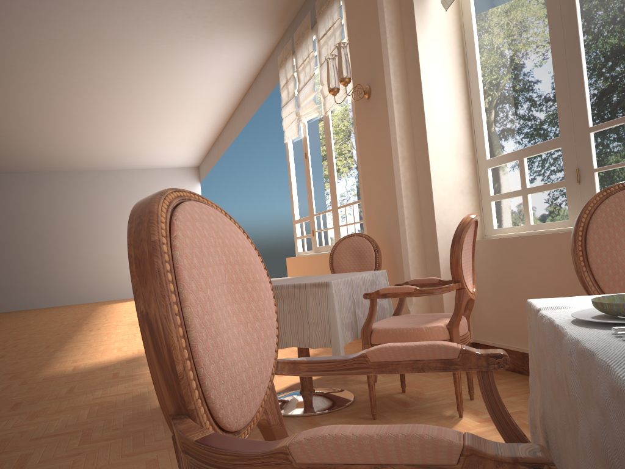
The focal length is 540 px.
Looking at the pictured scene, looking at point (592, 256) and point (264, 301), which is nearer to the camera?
point (264, 301)

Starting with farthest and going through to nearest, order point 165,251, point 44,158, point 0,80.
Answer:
1. point 44,158
2. point 0,80
3. point 165,251

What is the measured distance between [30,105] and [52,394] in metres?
7.79

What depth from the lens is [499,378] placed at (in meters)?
3.09

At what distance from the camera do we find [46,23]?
6.77 m

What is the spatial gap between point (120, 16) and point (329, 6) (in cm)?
281

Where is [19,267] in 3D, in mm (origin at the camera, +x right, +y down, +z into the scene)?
(-8525, 759, 15765)

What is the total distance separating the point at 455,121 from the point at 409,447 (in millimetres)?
3360

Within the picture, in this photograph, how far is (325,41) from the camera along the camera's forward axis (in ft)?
19.4

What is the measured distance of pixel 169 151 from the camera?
14.8 m

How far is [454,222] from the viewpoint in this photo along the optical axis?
3564mm

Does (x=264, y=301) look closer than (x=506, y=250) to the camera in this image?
Yes

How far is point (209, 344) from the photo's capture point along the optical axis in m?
0.72

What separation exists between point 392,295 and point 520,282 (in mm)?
1007

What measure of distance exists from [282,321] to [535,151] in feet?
5.77

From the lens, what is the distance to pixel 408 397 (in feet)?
9.49

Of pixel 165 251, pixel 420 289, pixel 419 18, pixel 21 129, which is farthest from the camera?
pixel 21 129

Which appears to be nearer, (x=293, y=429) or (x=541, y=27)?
(x=293, y=429)

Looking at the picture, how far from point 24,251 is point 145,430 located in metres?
15.1

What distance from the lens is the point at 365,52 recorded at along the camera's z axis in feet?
13.0

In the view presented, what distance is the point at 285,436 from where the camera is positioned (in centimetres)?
97

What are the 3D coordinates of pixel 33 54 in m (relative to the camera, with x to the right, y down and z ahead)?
(-3.94, -2.64, 7.65)

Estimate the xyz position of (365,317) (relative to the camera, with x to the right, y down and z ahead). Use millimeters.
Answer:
(272, 391, 2784)
